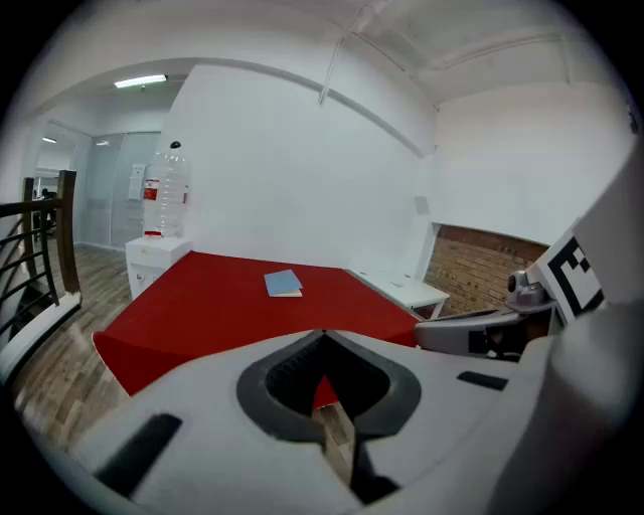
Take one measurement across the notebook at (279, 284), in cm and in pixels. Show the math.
Real size ~ 16.1 cm
Edge pixels: (265, 286), (300, 282)
Size in pixels = sqrt((300 - 265)**2 + (286 - 282)**2) = 35 px
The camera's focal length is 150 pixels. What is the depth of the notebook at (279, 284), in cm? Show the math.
Depth = focal length * real size / size in pixels = 150 * 16.1 / 35 = 69.0 cm
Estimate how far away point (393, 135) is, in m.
1.21
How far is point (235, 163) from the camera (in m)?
0.81
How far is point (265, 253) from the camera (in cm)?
104.5
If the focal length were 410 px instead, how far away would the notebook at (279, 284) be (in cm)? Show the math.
Depth = focal length * real size / size in pixels = 410 * 16.1 / 35 = 188.6 cm
